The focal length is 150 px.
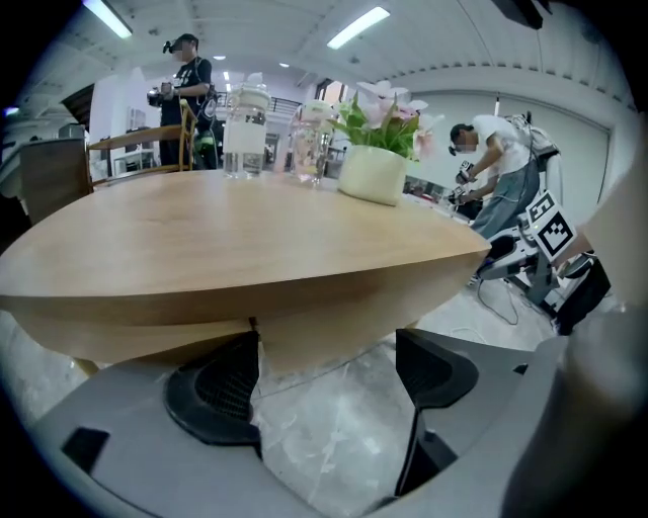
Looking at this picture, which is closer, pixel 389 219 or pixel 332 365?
pixel 389 219

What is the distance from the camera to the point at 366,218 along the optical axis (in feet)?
0.411

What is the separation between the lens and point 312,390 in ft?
1.103

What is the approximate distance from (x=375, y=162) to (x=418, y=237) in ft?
0.435

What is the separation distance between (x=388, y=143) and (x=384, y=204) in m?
0.092

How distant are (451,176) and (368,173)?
290.2cm

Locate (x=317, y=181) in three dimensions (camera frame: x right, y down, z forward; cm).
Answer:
(-2.6, -16.8, 30.5)

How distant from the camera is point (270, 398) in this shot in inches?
11.67

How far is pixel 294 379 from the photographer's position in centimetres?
35.1

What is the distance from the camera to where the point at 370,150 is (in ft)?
0.580

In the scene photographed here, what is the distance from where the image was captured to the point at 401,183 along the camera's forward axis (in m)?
0.204

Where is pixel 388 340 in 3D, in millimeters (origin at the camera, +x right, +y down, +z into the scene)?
(214, 294, 503)

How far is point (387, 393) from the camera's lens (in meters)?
0.349

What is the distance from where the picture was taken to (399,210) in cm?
19.7

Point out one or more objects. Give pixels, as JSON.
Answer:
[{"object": "wooden panel", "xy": [334, 329]}]

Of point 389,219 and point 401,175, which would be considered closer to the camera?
point 389,219

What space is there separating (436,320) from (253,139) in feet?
2.995

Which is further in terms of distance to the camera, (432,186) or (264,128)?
(432,186)
